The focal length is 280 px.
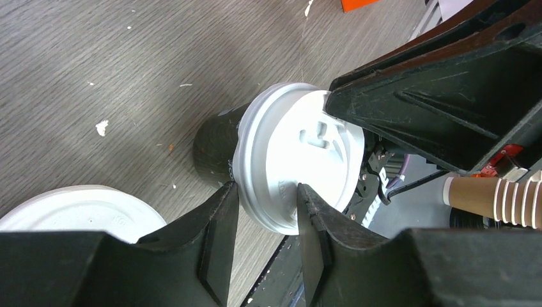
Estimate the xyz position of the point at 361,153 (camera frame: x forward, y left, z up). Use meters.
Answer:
(0.173, -0.057, 0.001)

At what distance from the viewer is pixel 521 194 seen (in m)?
0.488

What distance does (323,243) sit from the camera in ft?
0.242

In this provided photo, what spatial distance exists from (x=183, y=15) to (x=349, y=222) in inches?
7.51

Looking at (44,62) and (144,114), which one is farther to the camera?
(144,114)

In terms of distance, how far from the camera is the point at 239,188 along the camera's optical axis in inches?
5.54

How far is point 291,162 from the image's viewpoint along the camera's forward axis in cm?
14.2

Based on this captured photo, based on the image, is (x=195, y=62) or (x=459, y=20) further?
(x=195, y=62)

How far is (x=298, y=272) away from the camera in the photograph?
1.001 ft

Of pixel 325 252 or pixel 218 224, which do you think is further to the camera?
pixel 218 224

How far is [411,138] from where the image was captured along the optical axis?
146mm

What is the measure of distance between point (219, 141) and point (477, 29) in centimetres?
14.7

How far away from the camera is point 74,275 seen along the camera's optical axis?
3.1 centimetres

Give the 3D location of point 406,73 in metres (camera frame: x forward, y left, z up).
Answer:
(0.126, -0.062, 0.038)

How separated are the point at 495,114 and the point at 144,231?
0.190 metres

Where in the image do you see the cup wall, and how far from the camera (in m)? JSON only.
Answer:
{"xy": [214, 144], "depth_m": 0.178}

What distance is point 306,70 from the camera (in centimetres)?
29.3

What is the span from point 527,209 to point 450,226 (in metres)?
0.165

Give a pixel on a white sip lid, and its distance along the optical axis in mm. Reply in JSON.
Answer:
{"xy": [300, 150], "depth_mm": 145}
